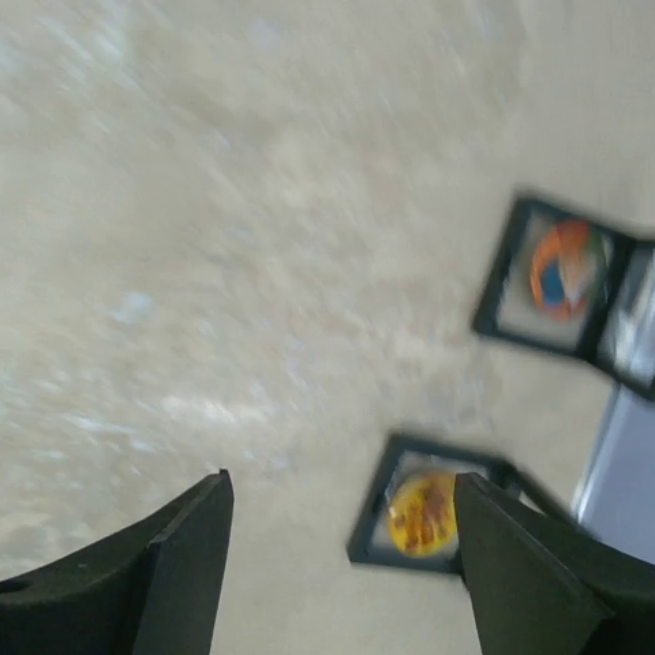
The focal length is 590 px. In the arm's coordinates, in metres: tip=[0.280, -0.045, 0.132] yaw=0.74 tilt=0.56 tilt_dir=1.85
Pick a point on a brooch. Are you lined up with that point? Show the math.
Brooch: pixel (422, 512)
Where the gripper would land: (268, 354)
Gap right in the image ≈ 0.072 m
Gap up in the image ≈ -0.086 m
Image right, in the arm's axes = (cos(yaw), sin(yaw)) = (cos(0.74), sin(0.74)) = (0.738, 0.674)
Image up, in the arm's axes = (-sin(yaw), cos(yaw)) = (-0.674, 0.738)
Move = gap right × image right + gap up × image up = 0.072 × (0.738, 0.674) + (-0.086) × (-0.674, 0.738) = (0.111, -0.015) m
Target = tip + move = (0.280, -0.045) + (0.111, -0.015) = (0.391, -0.060) m
Length of the move = √(0.111² + (-0.015)²) = 0.112 m
Lined up (within 0.02 m)? 0.112 ≥ 0.02, so no
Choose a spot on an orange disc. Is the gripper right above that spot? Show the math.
Orange disc: pixel (583, 280)
Where the gripper would land: (268, 354)
Gap right in the image ≈ 0.150 m
Gap up in the image ≈ 0.028 m
Image right, in the arm's axes = (cos(yaw), sin(yaw)) = (cos(0.74), sin(0.74)) = (0.738, 0.674)
Image up, in the arm's axes = (-sin(yaw), cos(yaw)) = (-0.674, 0.738)
Move = gap right × image right + gap up × image up = 0.150 × (0.738, 0.674) + 0.028 × (-0.674, 0.738) = (0.092, 0.122) m
Target = tip + move = (0.280, -0.045) + (0.092, 0.122) = (0.372, 0.077) m
Length of the move = √(0.092² + 0.122²) = 0.153 m
Lined up (within 0.02 m)? 0.153 ≥ 0.02, so no
